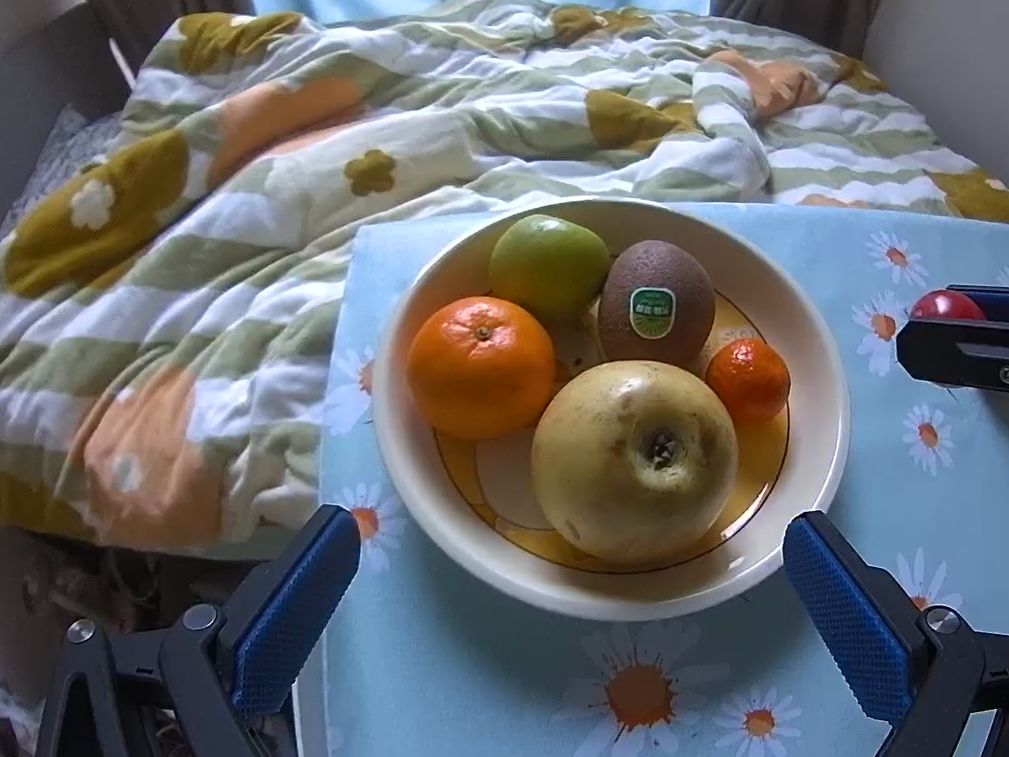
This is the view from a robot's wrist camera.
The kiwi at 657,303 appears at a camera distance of 19.6 cm.
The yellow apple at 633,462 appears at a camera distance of 14.4 cm.
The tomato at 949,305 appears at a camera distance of 12.4 cm.
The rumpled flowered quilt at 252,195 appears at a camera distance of 51.0 cm.
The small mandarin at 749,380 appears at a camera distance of 19.3 cm.
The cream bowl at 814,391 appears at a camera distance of 20.7 cm.
